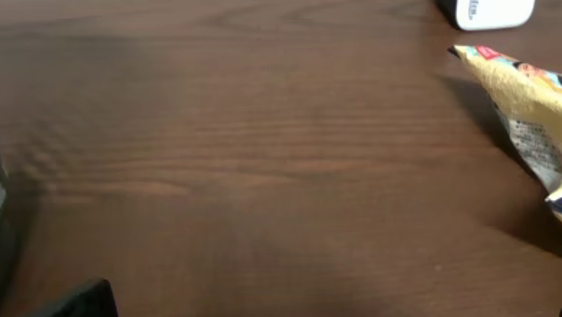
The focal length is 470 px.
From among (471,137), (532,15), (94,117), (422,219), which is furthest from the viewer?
(532,15)

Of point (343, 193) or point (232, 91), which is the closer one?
point (343, 193)

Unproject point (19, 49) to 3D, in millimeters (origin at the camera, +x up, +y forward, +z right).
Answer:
(106, 479, -251)

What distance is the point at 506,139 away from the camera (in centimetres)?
34.2

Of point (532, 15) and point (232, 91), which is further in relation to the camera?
point (532, 15)

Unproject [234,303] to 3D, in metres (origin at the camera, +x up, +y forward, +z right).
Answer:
(-0.078, 0.261, -0.025)

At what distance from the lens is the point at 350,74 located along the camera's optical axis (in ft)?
1.37

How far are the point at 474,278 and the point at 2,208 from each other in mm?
263

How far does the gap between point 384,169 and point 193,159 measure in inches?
5.41

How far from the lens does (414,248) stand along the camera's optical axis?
0.910 ft

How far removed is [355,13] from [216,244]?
0.32 m

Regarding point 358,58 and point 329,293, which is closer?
point 329,293

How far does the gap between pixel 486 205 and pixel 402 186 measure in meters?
0.06

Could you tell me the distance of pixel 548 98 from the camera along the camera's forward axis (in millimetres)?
263

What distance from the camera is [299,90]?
40.5 cm

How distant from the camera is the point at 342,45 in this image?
45.7 centimetres

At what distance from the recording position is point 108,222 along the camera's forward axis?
1.017 feet

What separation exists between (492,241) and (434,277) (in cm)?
4.7

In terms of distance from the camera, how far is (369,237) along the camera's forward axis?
0.939 ft

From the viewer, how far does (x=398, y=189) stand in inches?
12.35

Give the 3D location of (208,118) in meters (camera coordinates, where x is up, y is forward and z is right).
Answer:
(0.032, 0.383, -0.057)

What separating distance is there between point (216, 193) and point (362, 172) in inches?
3.97

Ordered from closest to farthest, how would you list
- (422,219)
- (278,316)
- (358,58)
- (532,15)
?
(278,316) → (422,219) → (358,58) → (532,15)
